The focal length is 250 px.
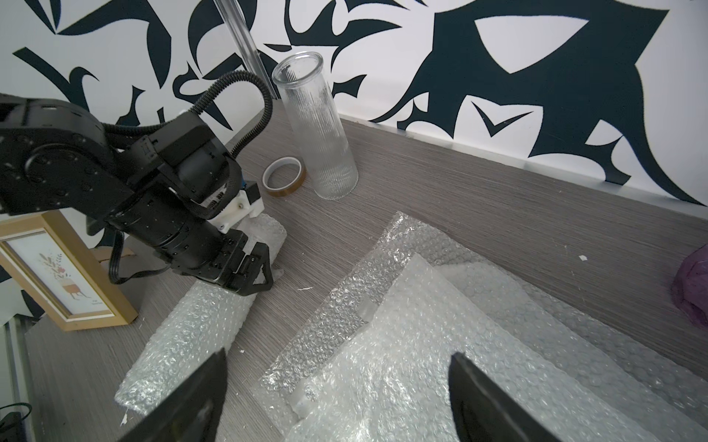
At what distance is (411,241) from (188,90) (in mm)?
603

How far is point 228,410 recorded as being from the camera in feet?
1.033

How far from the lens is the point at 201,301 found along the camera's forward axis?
1.030 feet

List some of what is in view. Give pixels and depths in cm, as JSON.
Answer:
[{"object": "tape roll", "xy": [283, 178], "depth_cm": 51.2}]

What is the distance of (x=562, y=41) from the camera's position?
29.5 centimetres

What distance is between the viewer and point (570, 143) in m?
0.364

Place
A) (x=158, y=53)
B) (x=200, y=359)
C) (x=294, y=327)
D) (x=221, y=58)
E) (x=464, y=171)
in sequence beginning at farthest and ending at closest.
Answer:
(x=221, y=58) > (x=158, y=53) > (x=464, y=171) > (x=294, y=327) > (x=200, y=359)

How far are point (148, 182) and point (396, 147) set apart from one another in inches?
15.78

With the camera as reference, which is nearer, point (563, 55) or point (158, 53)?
point (563, 55)

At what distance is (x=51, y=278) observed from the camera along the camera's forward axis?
1.322ft

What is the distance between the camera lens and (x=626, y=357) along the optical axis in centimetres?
24.5

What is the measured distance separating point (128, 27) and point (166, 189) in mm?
478

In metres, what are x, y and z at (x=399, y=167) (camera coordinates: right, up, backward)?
(0.106, 0.096, -0.458)

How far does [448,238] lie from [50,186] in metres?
0.400

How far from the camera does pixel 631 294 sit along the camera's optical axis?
0.888 feet

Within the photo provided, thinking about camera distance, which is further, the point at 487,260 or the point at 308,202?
the point at 308,202

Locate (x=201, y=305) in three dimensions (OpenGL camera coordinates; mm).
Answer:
(-175, -97, -311)

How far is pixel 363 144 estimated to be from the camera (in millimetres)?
517
